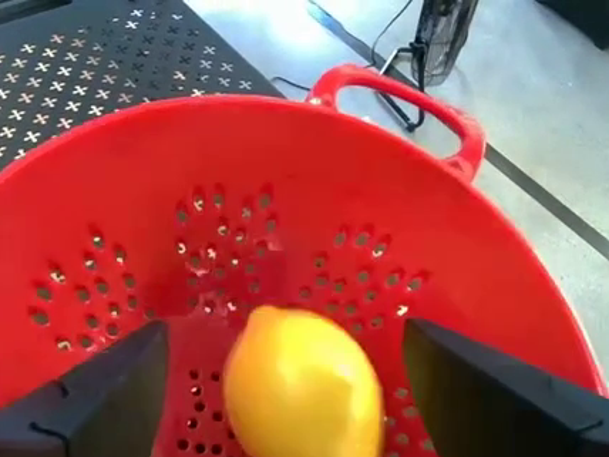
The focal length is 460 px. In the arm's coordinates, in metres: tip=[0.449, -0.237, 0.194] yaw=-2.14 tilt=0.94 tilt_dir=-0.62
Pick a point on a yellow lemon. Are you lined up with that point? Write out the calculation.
Yellow lemon: at (303, 386)
Spot straight below the gripper: (287, 366)
Gap right in the image ~ 0.004 m
Gap up in the image ~ -0.005 m
Image right, in the arm's axes = (cos(yaw), sin(yaw)) = (cos(-2.14), sin(-2.14)) = (-0.539, -0.842)
Image up, in the arm's axes = (-sin(yaw), cos(yaw)) = (0.842, -0.539)
Move = gap right * image right + gap up * image up = 0.004 * (-0.539, -0.842) + (-0.005) * (0.842, -0.539) = (-0.006, -0.001) m
Goal = tip + move = (0.449, -0.237) + (-0.006, -0.001) = (0.443, -0.238) m
Length of the move = sqrt((-0.006)**2 + (-0.001)**2) = 0.006 m
Lined up (within 0.02 m)? 0.006 < 0.02, so yes
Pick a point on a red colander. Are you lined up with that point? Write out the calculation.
Red colander: at (215, 205)
Spot straight below the gripper: (287, 366)
Gap right in the image ~ -0.022 m
Gap up in the image ~ 0.055 m
Image right, in the arm's axes = (cos(yaw), sin(yaw)) = (cos(-2.14), sin(-2.14)) = (-0.539, -0.842)
Image up, in the arm's axes = (-sin(yaw), cos(yaw)) = (0.842, -0.539)
Move = gap right * image right + gap up * image up = -0.022 * (-0.539, -0.842) + 0.055 * (0.842, -0.539) = (0.058, -0.011) m
Goal = tip + move = (0.449, -0.237) + (0.058, -0.011) = (0.507, -0.248) m
Length of the move = sqrt(0.058**2 + (-0.011)**2) = 0.059 m
Lined up (within 0.02 m)? 0.059 >= 0.02, so no
